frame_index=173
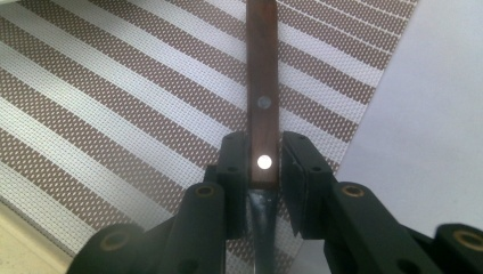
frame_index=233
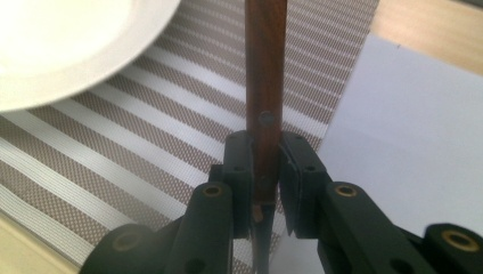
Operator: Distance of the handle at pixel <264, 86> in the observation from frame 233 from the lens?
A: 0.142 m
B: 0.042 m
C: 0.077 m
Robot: C
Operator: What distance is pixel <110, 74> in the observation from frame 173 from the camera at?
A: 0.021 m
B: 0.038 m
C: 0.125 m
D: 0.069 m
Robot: C
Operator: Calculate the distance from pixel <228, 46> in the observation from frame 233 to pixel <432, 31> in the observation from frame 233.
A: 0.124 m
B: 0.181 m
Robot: B
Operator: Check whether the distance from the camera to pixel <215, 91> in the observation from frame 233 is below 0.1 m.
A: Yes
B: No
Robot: B
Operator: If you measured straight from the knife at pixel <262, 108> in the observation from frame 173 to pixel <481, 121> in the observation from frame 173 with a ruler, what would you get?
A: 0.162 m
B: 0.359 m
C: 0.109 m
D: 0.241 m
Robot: C
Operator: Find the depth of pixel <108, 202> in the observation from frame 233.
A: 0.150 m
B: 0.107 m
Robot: A
